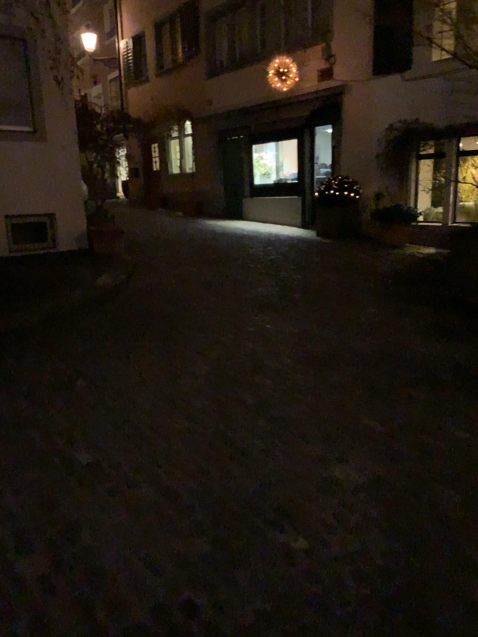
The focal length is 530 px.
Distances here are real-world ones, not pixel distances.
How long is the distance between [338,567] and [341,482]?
54cm

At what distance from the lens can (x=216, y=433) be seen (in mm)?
2826

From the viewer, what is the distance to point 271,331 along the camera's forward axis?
15.2 ft

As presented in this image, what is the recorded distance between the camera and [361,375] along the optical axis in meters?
3.63

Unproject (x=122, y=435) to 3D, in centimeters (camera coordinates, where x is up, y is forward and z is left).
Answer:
(-66, 281, 62)

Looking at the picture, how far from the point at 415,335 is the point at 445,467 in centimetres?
215

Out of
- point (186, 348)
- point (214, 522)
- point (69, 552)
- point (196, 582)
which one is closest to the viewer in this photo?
point (196, 582)

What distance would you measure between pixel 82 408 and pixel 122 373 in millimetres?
567

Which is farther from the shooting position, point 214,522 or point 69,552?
point 214,522

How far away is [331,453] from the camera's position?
8.60 ft

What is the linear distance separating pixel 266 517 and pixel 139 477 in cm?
64

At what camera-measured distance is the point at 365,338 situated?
443 cm

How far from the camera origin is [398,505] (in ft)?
7.25

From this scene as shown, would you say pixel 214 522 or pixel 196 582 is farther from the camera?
pixel 214 522

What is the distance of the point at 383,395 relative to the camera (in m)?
3.31

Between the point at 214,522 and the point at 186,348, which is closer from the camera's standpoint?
the point at 214,522

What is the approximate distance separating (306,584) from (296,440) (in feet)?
3.31

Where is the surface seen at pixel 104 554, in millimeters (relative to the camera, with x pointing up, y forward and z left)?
(-881, 1914, 482)

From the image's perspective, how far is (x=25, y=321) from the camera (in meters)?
4.88

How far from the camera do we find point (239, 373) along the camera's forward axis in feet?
12.0

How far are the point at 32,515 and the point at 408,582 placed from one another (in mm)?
1460

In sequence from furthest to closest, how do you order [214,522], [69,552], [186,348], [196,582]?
[186,348]
[214,522]
[69,552]
[196,582]

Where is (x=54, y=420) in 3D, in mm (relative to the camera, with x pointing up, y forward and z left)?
(-616, 2986, 1034)
